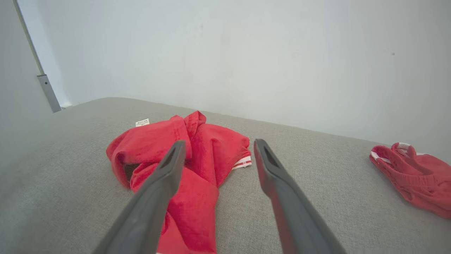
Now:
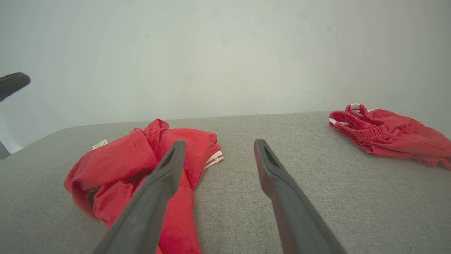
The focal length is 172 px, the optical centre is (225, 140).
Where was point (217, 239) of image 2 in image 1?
[231, 242]
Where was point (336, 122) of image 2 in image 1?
[378, 157]
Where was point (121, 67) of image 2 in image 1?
[172, 52]
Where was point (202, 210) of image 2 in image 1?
[222, 209]
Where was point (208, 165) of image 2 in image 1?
[235, 168]
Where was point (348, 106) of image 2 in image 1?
[396, 144]
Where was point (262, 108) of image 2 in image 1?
[298, 121]
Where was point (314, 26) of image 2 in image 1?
[378, 49]
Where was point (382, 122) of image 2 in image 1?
[430, 172]
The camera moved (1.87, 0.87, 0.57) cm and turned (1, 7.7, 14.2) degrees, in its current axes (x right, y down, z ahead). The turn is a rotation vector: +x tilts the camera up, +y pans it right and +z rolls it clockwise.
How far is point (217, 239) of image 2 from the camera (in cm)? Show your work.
Match in image 1: (231, 242)
Lens distortion: small
Without the rotation = (231, 242) rotated by (-1, -7.7, -14.2) degrees = (233, 244)
Disparity in x = 233 - 217 = 16 px
Pixels from centre = 233 - 225 = 8 px
Depth = (focal length * move right - pixels from centre * move ahead) / disparity = (172 * 1.87 - 8 * 0.57) / 16 = (321.64 - 4.56) / 16 = 317.08 / 16 = 19.8 cm
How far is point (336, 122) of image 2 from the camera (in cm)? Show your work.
Match in image 1: (378, 157)
Lens distortion: too large to triangulate
Depth by eye: about 33.6 cm
